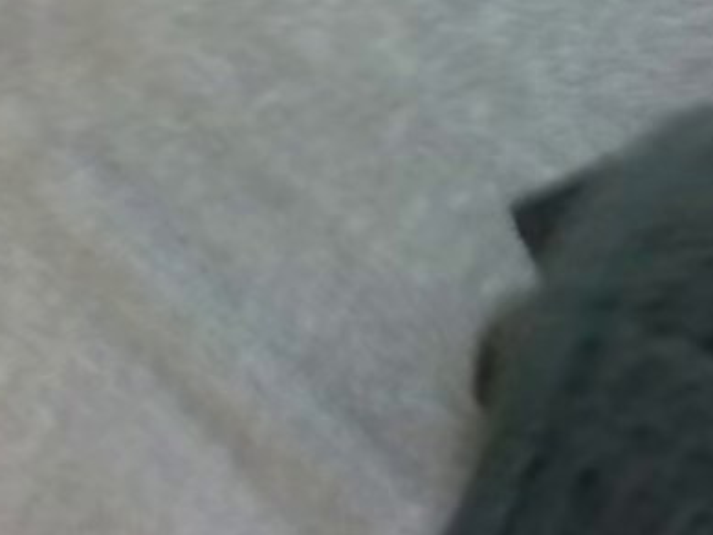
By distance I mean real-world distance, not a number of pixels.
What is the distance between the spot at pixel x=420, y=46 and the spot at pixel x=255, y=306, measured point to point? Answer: Close to 9.1 centimetres.
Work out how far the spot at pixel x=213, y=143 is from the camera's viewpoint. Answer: Close to 34.0 centimetres.
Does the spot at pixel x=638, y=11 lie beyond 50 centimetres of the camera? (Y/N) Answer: N
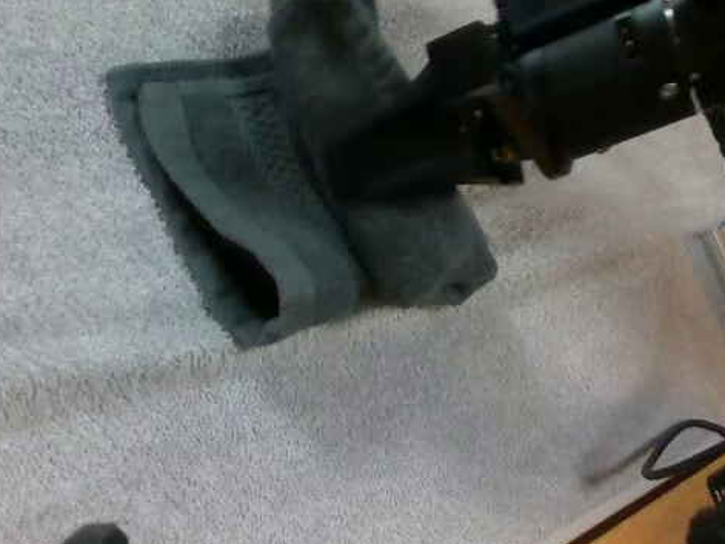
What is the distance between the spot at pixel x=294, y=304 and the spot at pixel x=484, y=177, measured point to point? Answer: Close to 9.5 centimetres.
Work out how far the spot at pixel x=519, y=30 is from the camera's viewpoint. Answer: Close to 32.7 centimetres.
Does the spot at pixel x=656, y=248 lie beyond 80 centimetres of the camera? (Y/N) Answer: N
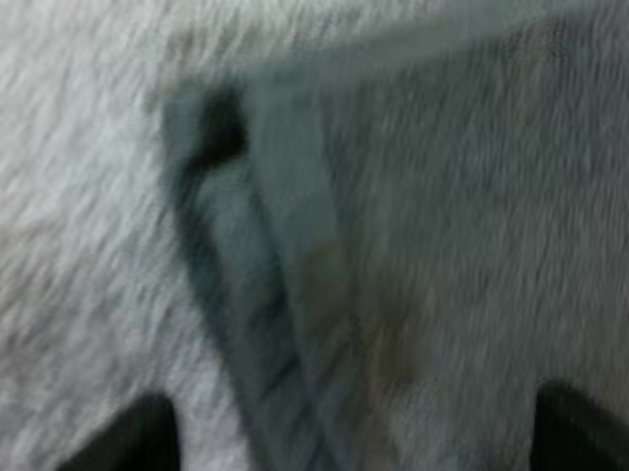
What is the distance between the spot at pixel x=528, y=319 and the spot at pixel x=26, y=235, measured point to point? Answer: Close to 16.4 centimetres.
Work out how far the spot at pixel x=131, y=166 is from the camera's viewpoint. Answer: Close to 10.2 centimetres.
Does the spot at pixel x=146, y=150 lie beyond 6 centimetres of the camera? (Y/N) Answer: Y
